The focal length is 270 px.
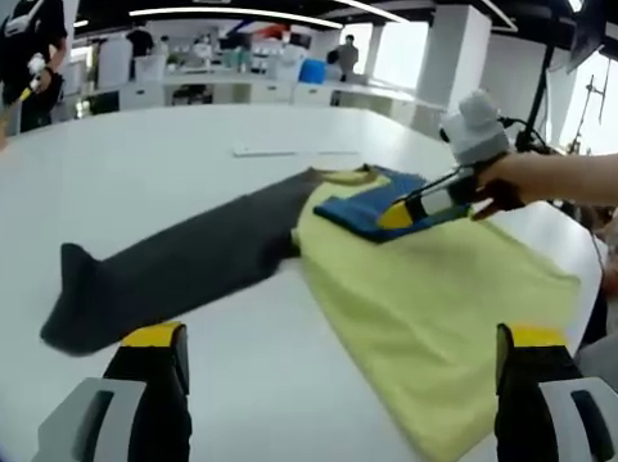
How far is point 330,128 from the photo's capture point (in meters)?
0.765

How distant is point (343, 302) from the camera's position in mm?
228

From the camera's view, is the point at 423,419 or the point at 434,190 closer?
the point at 423,419

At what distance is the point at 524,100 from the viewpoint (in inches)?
126.84

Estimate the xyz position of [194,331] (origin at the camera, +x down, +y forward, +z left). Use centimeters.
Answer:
(7.8, 18.9, 9.0)

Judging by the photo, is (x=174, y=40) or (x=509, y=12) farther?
(x=174, y=40)

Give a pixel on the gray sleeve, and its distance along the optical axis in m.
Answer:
[175, 270], 0.238 m

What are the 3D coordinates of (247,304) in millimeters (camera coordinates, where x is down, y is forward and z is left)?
(62, 221, 53)

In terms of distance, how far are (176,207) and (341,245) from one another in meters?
0.215

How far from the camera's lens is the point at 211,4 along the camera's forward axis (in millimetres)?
4379

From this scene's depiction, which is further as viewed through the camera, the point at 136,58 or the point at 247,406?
the point at 136,58

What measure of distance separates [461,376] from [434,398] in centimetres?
3.4

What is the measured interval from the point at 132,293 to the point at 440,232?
14.68 inches

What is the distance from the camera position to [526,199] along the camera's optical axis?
230 millimetres

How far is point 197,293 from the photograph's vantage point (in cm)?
22.1

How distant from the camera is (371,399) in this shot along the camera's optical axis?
6.26 inches

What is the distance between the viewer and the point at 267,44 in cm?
481.6

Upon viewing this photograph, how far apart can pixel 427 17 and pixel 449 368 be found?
20.040 feet
